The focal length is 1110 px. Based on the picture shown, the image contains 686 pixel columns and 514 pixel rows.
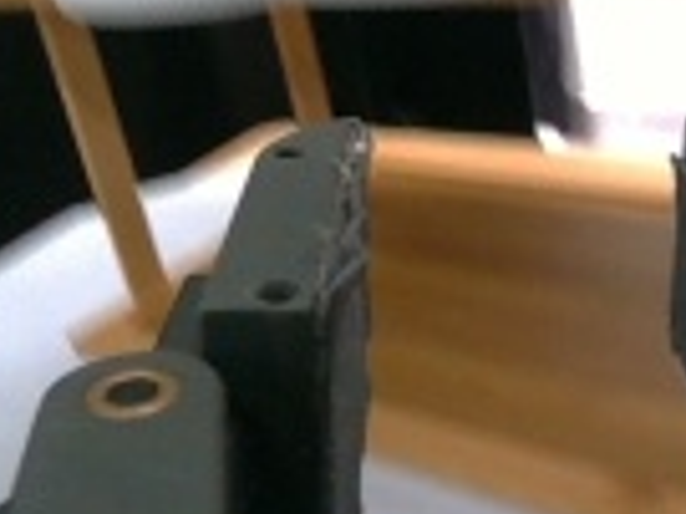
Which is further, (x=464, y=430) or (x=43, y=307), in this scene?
(x=43, y=307)

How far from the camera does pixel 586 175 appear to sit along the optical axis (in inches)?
22.84

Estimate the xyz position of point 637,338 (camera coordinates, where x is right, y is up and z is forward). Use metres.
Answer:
(0.119, -0.032, 0.441)

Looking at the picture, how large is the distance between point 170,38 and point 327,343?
5.729 ft

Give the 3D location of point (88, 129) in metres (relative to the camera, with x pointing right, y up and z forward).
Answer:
(-0.120, 0.062, 0.534)

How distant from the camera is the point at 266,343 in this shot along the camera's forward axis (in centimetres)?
7.6

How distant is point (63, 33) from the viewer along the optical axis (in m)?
0.518

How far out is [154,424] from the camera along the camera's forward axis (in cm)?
6.9

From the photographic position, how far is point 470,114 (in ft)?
6.462

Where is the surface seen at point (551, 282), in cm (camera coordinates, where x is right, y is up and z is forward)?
(9.4, -1.1, 49.4)

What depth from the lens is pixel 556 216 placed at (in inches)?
21.54

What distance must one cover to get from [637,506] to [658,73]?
1.868 metres

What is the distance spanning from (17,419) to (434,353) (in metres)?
0.191

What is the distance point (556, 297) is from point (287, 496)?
0.414 m

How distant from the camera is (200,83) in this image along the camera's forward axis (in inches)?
71.81

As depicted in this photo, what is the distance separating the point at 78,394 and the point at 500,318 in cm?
41.7

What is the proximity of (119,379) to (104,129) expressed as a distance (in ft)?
1.574

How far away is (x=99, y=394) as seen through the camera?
0.072 m

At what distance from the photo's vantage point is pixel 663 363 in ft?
1.383
